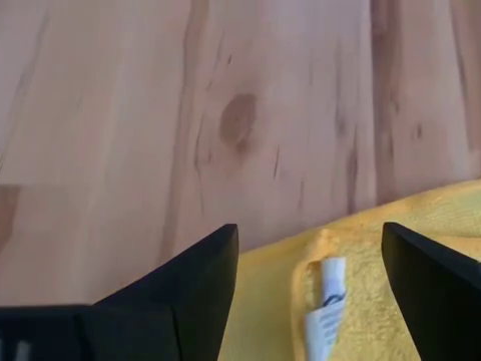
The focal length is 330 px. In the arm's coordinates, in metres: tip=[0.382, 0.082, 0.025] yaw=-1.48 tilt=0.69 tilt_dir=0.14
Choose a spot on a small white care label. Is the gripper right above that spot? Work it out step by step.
Small white care label: pixel (324, 317)
Going straight down, the gripper lands at: (305, 249)
Offset right in the picture ≈ 0.007 m
Offset up in the picture ≈ -0.027 m
Picture right, in the arm's axes = (cos(yaw), sin(yaw)) = (cos(-1.48), sin(-1.48)) = (0.091, -0.996)
Picture up, in the arm's axes = (-sin(yaw), cos(yaw)) = (0.996, 0.091)
Move = offset right × picture right + offset up × picture up = 0.007 × (0.091, -0.996) + (-0.027) × (0.996, 0.091) = (-0.026, -0.009) m
Target = tip + move = (0.382, 0.082) + (-0.026, -0.009) = (0.356, 0.073) m
Distance to move = √((-0.026)² + (-0.009)²) = 0.028 m
Lined up (within 0.02 m)? 0.028 ≥ 0.02, so no
